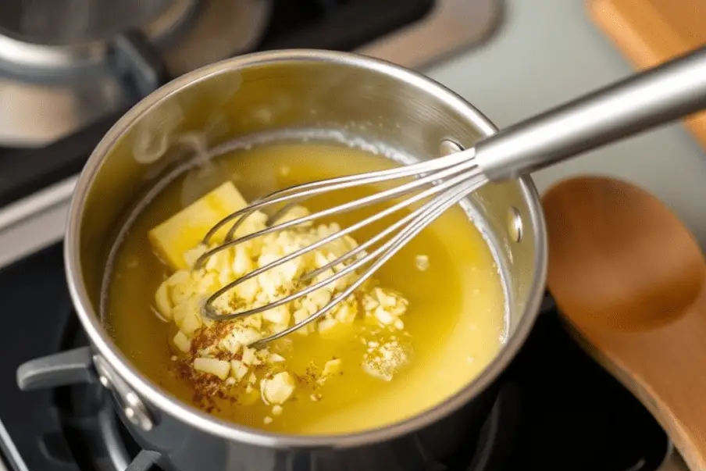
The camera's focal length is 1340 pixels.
Say whether the saucepan rim sits closer to the lens than the point at [231, 372] does.
Yes.
If I'm looking through this camera, how far away is the point at [8, 217]? Answer in a sentence.
The point at [8, 217] appears at a camera distance of 569 millimeters.
Report the depth value at the point at [409, 282]. Answer in a sentence.
The point at [409, 282] has a depth from the camera of 552 millimeters.
